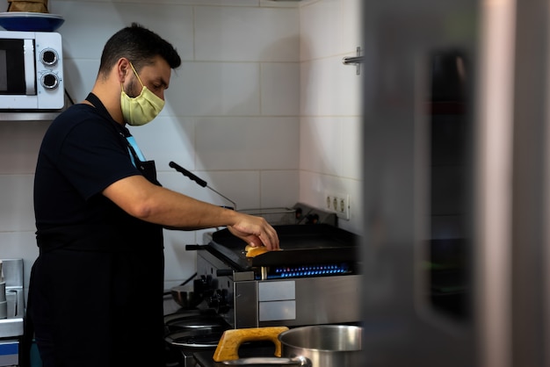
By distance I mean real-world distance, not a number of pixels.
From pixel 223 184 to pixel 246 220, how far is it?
1.02 meters

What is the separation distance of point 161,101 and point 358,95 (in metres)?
0.67

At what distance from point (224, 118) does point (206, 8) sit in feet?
1.35

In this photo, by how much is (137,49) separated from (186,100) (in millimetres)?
846

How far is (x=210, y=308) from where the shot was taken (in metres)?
2.37

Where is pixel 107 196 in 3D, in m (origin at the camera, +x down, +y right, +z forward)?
(0.03, -0.39, 1.81)

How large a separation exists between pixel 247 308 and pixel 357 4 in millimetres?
1026

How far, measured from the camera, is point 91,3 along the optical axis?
109 inches

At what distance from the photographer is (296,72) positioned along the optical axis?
9.82 ft

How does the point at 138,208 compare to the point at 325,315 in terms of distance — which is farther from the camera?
the point at 325,315

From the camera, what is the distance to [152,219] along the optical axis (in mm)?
1835

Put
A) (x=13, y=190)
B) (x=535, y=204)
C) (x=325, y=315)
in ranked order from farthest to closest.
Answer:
(x=13, y=190) > (x=325, y=315) > (x=535, y=204)

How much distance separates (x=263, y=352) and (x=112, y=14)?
1.48m

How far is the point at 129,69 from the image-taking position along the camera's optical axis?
2057mm

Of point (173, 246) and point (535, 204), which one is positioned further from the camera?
point (173, 246)

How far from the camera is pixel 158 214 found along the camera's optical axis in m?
1.83

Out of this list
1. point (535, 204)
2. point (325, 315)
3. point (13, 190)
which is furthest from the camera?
point (13, 190)

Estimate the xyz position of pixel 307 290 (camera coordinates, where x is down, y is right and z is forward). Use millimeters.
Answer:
(285, 86, 2080)

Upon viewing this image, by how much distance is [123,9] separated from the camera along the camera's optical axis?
9.23 feet

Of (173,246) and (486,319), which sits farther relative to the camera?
(173,246)

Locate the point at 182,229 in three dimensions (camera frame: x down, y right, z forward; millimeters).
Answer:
(126, -253, 2121)

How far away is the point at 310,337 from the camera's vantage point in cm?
182

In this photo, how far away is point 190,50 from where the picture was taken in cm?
289
